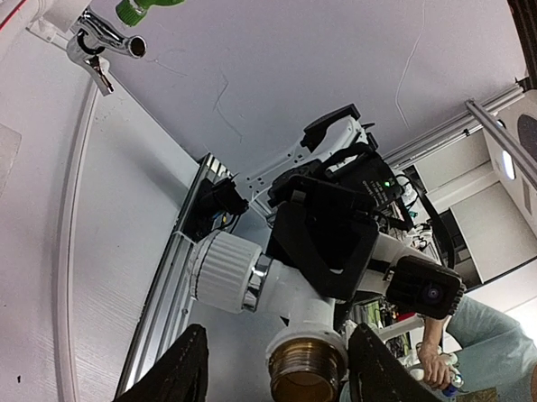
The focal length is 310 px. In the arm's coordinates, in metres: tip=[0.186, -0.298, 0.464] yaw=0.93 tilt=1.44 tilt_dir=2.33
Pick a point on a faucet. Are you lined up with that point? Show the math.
Faucet: pixel (97, 36)
Going straight down, the gripper lands at: (25, 376)
Offset right in the picture: about -0.146 m, ignoring height (the point only appears right of the landing spot because of the viewpoint)
Offset up in the picture: about 0.189 m
Picture right, in the arm's axes = (cos(yaw), sin(yaw)) = (cos(0.93), sin(0.93)) = (0.598, 0.802)
Picture up, in the arm's axes = (-sin(yaw), cos(yaw)) = (-0.802, 0.598)
Move = offset right * picture right + offset up * picture up = -0.146 * (0.598, 0.802) + 0.189 * (-0.802, 0.598) = (-0.239, -0.004) m
Target = tip + move = (0.186, -0.298) + (-0.239, -0.004) = (-0.053, -0.302) m
Distance to move = sqrt((-0.239)^2 + (-0.004)^2) = 0.239 m
Lined up (within 0.02 m)? 0.239 >= 0.02, so no
